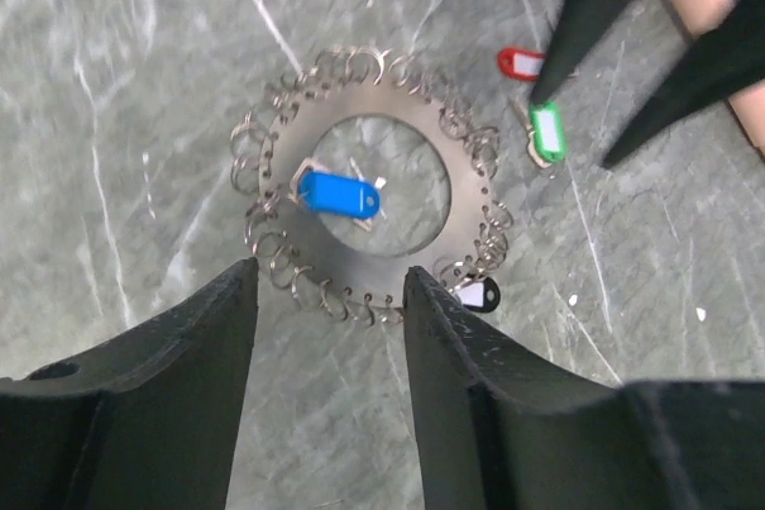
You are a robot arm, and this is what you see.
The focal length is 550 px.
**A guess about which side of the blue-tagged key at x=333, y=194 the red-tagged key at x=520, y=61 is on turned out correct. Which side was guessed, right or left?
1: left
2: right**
2

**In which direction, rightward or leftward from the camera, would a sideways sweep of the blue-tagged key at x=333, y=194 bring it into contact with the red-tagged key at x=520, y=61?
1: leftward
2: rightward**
2

